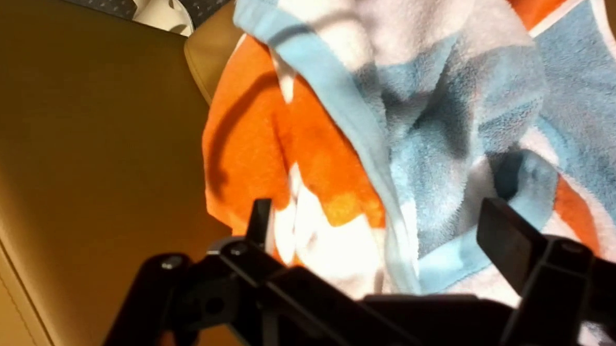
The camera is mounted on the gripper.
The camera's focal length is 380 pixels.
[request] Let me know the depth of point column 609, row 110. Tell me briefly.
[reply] Somewhere near 27.4 cm.
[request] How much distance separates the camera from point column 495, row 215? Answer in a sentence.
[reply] I'd say 14.8 cm.
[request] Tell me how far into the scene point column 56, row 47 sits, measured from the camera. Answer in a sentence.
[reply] It's about 27.1 cm away.
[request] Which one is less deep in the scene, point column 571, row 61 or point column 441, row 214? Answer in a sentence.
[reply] Point column 441, row 214 is closest.
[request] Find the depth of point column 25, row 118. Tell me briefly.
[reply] About 22.8 cm from the camera.
